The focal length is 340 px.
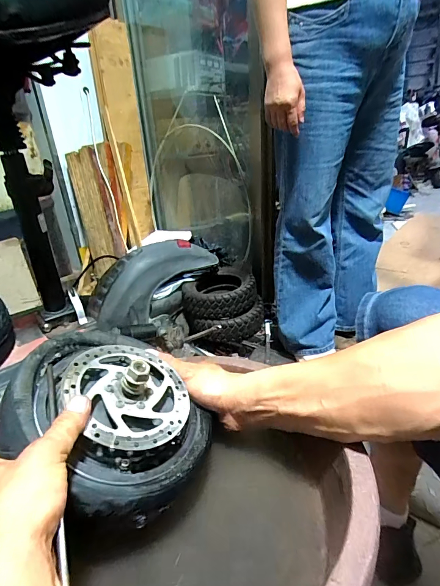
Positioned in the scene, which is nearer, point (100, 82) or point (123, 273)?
point (123, 273)

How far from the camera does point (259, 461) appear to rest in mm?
424

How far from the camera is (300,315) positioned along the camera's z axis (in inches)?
38.39

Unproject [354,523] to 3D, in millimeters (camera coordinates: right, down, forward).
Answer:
(107, 184, 271)

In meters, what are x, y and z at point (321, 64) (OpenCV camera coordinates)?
(0.212, -0.480, 0.713)

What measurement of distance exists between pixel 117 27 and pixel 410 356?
4.638 feet

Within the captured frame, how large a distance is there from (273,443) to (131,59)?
1395 millimetres

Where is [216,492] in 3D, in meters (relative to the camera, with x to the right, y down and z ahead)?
(-0.005, 0.228, 0.388)

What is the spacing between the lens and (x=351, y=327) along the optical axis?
42.32 inches

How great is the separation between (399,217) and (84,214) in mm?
2106

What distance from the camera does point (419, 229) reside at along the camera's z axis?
209.7 cm

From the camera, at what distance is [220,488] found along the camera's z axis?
0.392m

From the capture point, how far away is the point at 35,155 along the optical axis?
1.072 m

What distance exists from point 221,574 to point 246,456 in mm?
123

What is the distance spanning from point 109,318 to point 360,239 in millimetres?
768

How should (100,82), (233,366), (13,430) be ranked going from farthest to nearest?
1. (100,82)
2. (233,366)
3. (13,430)

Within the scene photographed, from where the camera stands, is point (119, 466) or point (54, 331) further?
point (54, 331)

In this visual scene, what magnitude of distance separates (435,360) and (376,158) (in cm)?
76.9

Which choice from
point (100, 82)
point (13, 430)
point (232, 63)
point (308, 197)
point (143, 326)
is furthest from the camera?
point (232, 63)

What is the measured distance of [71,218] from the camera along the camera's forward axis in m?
1.324

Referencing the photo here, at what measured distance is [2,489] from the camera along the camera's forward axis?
0.234 metres

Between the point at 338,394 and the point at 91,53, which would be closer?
the point at 338,394

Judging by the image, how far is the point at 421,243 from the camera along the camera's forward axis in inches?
72.57
